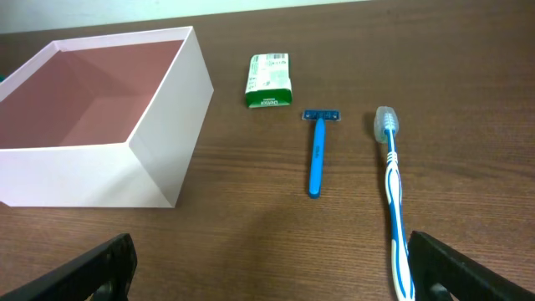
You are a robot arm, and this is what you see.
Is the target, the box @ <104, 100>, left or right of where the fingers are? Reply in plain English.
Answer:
Relative to the gripper, the box @ <104, 100> is on the left.
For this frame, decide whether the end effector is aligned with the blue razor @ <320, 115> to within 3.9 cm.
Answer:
no
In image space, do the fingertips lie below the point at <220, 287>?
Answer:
No.
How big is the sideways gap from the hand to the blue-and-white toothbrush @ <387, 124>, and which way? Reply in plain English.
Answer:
The sideways correction needed to align the end effector with the blue-and-white toothbrush @ <387, 124> is 12.0 cm to the right.
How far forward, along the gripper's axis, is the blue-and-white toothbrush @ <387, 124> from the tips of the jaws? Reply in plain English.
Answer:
Only counting the approach direction, the blue-and-white toothbrush @ <387, 124> is forward of the fingertip plane by 18.4 cm.
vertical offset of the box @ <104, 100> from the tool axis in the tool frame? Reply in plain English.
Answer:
The TCP, moving up or down in the tool frame to center on the box @ <104, 100>, needs to go 3.1 cm down.
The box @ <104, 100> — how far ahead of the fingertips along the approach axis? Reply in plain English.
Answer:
Only counting the approach direction, the box @ <104, 100> is forward of the fingertip plane by 32.7 cm.
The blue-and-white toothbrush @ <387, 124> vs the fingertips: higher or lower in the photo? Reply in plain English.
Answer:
In the photo, the blue-and-white toothbrush @ <387, 124> appears higher than the fingertips.
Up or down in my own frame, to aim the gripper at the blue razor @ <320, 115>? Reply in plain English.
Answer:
In the end effector's frame, the vertical direction toward the blue razor @ <320, 115> is down.
